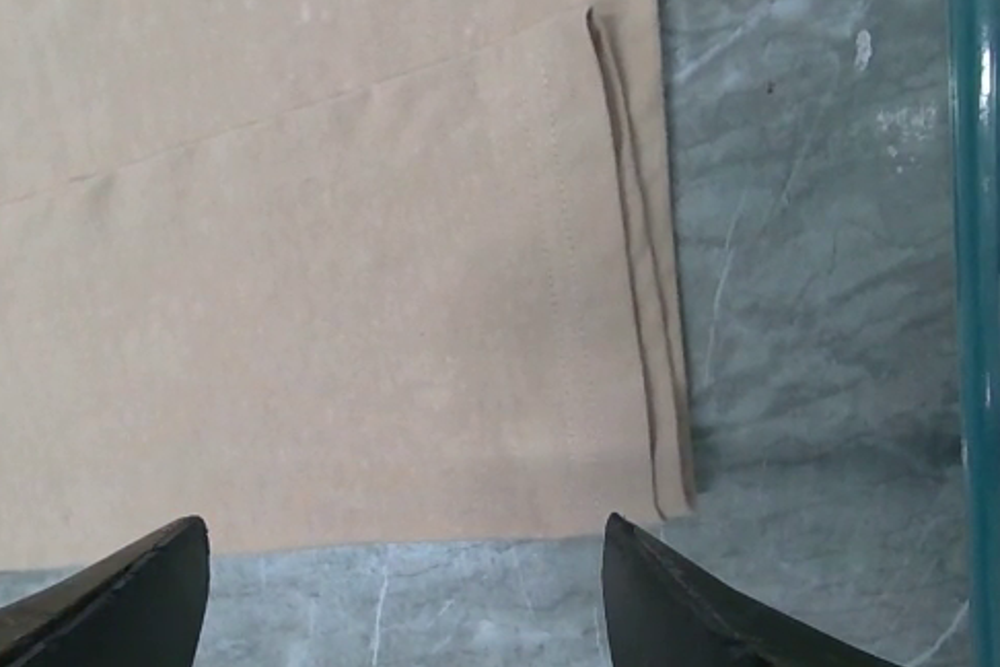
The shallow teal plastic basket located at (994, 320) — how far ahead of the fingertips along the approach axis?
about 1.3 cm
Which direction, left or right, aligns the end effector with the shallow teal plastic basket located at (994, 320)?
right
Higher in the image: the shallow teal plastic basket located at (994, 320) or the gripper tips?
the shallow teal plastic basket located at (994, 320)
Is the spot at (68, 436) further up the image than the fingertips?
yes
